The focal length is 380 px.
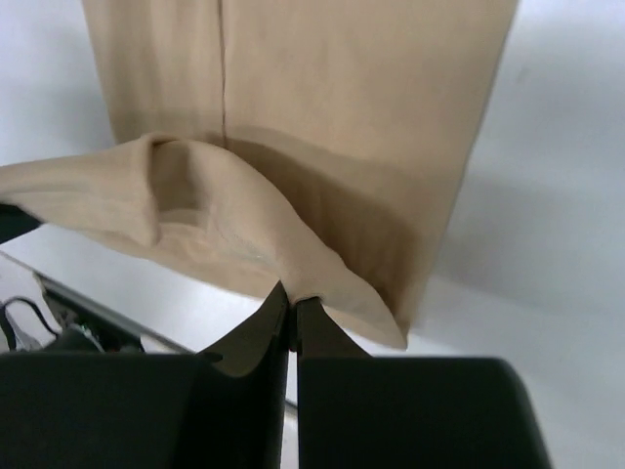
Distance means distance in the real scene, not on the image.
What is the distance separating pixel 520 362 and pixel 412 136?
135mm

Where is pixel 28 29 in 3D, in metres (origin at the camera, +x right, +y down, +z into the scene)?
(-0.191, -0.142, 0.255)

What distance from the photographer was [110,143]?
28.0 cm

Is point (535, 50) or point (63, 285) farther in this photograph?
point (63, 285)

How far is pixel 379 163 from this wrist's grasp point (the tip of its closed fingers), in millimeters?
74

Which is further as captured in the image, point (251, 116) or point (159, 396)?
point (251, 116)

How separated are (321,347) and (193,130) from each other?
0.190 metres

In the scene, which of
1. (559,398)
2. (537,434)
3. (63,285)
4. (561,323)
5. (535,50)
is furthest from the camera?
(63,285)

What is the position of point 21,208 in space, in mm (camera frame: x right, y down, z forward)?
(-141, -15, 183)

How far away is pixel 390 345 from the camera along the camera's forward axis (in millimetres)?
232

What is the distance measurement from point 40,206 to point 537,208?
225 millimetres

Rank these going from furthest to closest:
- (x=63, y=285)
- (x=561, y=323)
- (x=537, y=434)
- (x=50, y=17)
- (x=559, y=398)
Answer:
1. (x=63, y=285)
2. (x=50, y=17)
3. (x=559, y=398)
4. (x=561, y=323)
5. (x=537, y=434)

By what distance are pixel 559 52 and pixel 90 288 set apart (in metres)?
0.494

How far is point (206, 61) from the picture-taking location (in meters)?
0.199

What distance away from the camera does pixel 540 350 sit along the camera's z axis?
7.66 inches

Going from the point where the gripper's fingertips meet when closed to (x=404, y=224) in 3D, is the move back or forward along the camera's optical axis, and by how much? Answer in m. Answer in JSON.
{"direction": "forward", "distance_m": 0.044}

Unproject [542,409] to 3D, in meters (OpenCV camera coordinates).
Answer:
(0.130, 0.096, 0.215)

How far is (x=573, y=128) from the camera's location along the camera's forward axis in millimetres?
137

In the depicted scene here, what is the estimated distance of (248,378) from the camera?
42mm

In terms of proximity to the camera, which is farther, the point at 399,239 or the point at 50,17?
the point at 50,17

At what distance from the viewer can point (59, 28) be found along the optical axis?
241 millimetres

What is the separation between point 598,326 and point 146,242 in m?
0.216

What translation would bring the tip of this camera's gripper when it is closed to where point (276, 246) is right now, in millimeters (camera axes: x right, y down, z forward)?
(-8, -14, 0)

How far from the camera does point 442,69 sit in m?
0.148

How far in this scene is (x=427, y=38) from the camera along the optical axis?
145 mm

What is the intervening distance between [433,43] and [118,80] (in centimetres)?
19.5

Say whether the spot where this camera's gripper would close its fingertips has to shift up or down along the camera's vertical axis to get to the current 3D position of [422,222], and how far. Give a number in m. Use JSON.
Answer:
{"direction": "up", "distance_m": 0.025}
